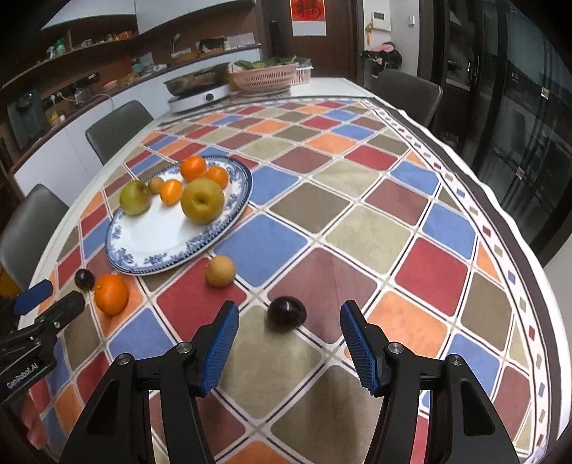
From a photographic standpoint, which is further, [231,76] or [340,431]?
[231,76]

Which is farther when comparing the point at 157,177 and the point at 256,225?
the point at 157,177

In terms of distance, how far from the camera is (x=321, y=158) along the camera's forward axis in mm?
302

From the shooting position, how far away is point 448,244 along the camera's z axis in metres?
0.190

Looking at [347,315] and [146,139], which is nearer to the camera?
[347,315]

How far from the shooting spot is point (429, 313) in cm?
15.0

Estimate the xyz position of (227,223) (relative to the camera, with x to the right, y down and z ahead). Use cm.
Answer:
(-6.1, -2.2, 21.0)

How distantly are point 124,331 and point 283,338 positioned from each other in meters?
0.153

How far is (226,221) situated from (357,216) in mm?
135

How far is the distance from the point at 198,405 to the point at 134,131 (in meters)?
1.038

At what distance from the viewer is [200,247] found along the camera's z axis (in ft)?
0.636

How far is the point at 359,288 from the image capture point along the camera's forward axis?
0.562ft

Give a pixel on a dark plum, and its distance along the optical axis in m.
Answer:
[287,314], 0.141 m

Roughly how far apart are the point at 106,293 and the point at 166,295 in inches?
2.49

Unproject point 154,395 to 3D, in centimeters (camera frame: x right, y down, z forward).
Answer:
(-10.8, 11.9, 12.1)

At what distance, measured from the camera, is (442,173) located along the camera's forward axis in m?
0.274

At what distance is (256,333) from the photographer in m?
0.155

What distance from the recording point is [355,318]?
9.8 centimetres
